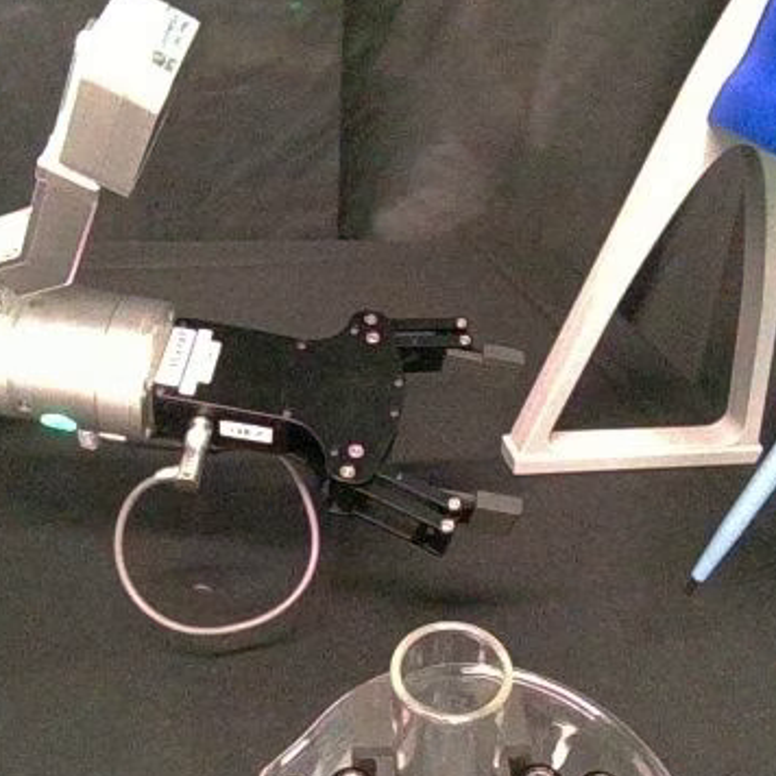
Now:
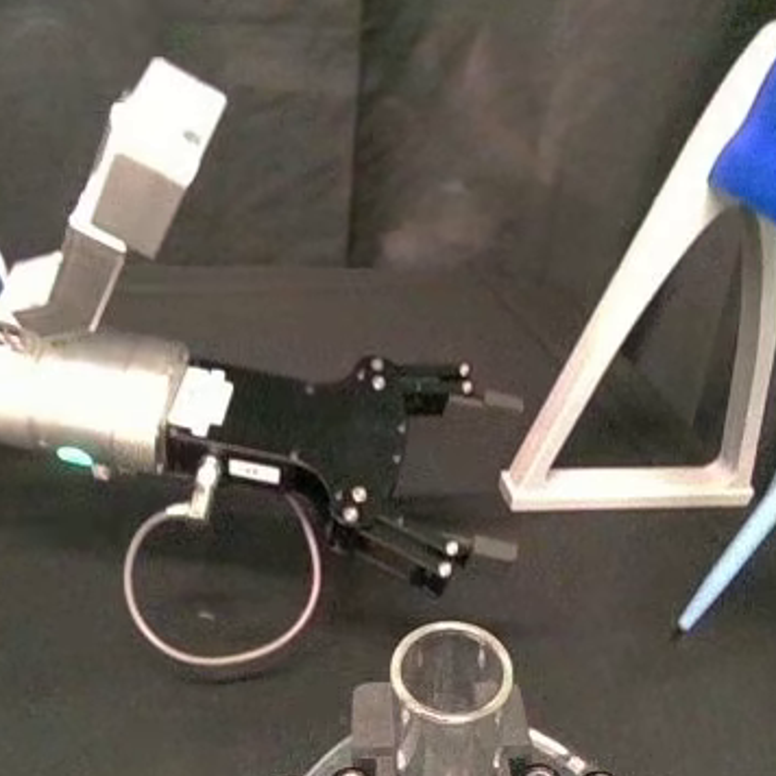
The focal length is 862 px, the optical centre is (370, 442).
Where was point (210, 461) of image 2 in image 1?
[199, 422]
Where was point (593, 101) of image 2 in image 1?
[585, 59]
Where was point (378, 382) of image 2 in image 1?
[372, 337]
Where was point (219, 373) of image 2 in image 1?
[206, 333]
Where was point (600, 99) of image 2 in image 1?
[592, 57]
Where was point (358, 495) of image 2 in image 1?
[355, 452]
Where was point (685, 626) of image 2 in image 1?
[696, 584]
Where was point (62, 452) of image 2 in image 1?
[45, 418]
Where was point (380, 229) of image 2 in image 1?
[370, 199]
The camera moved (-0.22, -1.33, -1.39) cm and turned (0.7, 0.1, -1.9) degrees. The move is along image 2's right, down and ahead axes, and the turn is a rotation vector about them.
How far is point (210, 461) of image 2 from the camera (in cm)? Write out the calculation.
Same point in image 1: (199, 422)
Lens distortion: small
Corrected for the turn = (199, 422) rotated by (-0.7, -0.1, 1.9) degrees = (198, 427)
Parallax in y = 427 − 461 = -34 px
Pixels from centre = 427 − 442 = -15 px
Depth = (focal length × move down − pixels from centre × move ahead) / parallax = (862 × (-1.33) − (-15) × (-1.39)) / (-34) = (-1146.46 − 20.85) / (-34) = -1167.31 / (-34) = 34.3 cm
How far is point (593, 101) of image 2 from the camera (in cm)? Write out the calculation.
Same point in image 1: (585, 59)
Lens distortion: small
Corrected for the turn = (585, 59) rotated by (-0.7, -0.1, 1.9) degrees = (595, 79)
Parallax in y = 79 − 101 = -22 px
Pixels from centre = 79 − 442 = -363 px
Depth = (focal length × move down − pixels from centre × move ahead) / parallax = (862 × (-1.33) − (-363) × (-1.39)) / (-22) = (-1146.46 − 504.57) / (-22) = -1651.03 / (-22) = 75.0 cm
